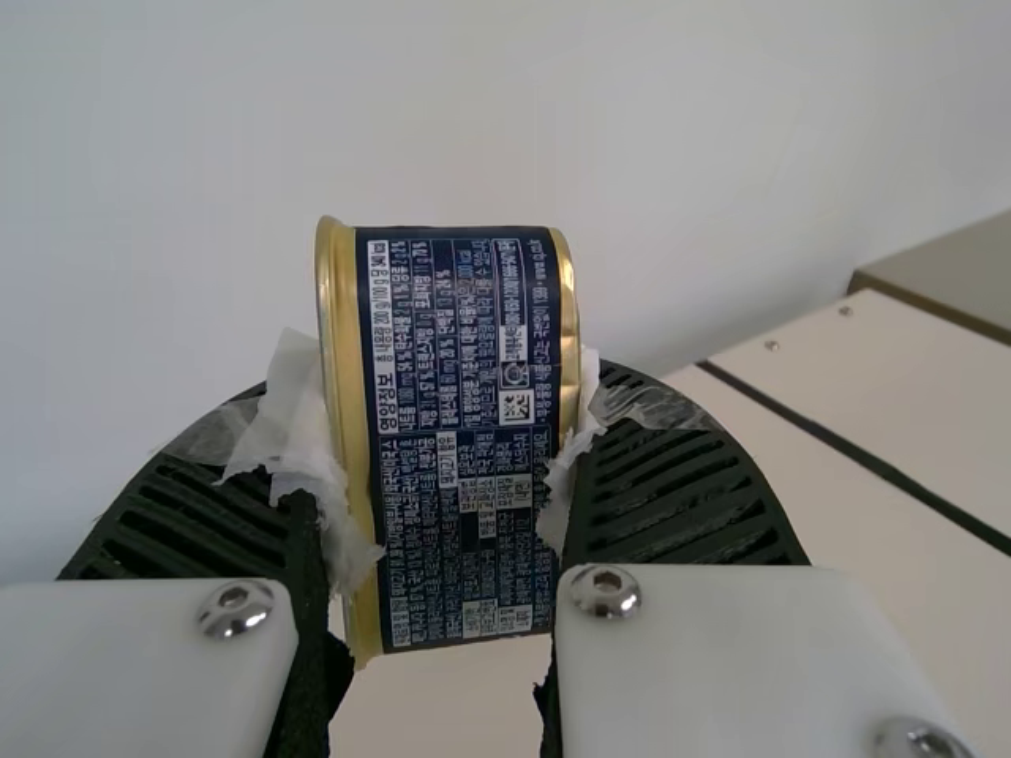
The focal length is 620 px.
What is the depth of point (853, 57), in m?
0.513
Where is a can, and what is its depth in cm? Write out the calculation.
Pixel: (466, 433)
Endpoints: (439, 228), (478, 640)
Apparent size = √((478 - 439)² + (640 - 228)²) = 414 px
True size ≈ 7.7 cm
Depth = focal length × true size / apparent size = 620 × 7.7 / 414 = 11.5 cm
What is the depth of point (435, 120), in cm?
35.3
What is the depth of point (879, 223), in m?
0.694
